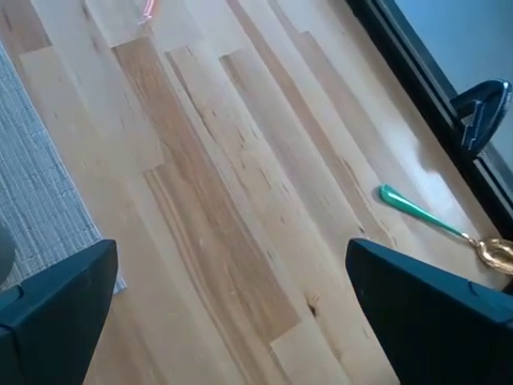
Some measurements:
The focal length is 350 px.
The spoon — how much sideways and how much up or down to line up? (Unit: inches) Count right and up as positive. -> [11.4, -4.8]
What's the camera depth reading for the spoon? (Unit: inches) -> 13.4
